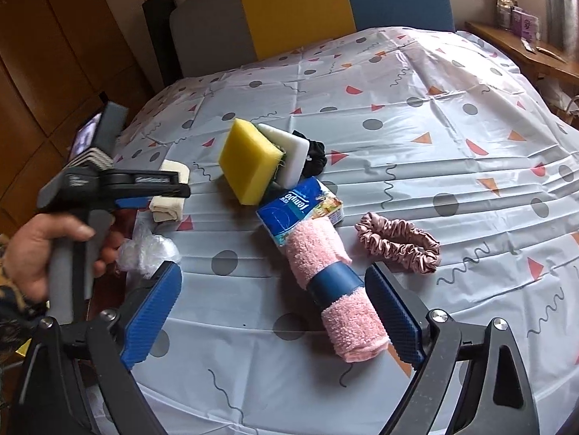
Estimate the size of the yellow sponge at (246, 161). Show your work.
Actual size ≈ 7.4 cm
Opposite edges: (233, 191), (260, 133)
Size in the image = √((260 - 233)² + (191 - 133)²) = 64 px
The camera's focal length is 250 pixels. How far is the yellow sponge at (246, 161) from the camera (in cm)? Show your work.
Depth = focal length × actual size / size in the image = 250 × 7.4 / 64 = 28.9 cm
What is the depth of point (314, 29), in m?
0.694
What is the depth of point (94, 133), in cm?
17.6
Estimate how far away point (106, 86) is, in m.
1.033
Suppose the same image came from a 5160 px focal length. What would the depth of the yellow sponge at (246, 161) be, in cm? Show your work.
Depth = focal length × actual size / size in the image = 5160 × 7.4 / 64 = 596.6 cm
